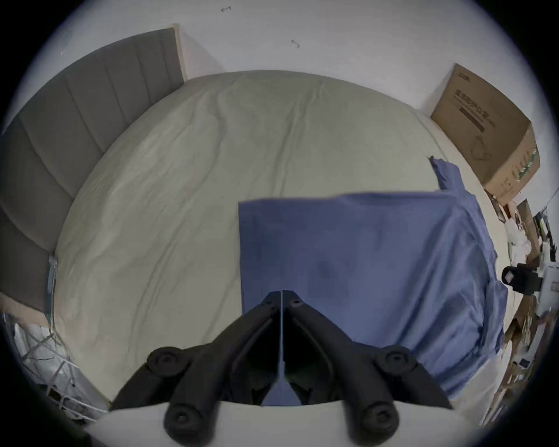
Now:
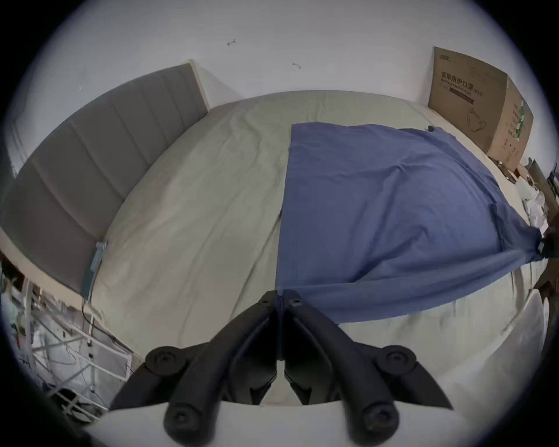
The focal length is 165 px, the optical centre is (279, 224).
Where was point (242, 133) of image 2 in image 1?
[205, 122]
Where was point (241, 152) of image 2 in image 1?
[196, 153]
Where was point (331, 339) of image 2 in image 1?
on the gripper
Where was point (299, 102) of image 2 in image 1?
[288, 86]
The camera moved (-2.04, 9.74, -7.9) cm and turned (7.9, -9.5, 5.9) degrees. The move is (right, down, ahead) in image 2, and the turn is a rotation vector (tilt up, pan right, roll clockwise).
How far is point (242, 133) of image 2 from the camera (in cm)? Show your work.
Match in image 1: (205, 122)
Lens distortion: too large to triangulate
Estimated depth ≈ 42.6 cm
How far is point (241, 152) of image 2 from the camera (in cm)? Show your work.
Match in image 1: (196, 153)
Lens distortion: too large to triangulate
Estimated depth ≈ 35.7 cm
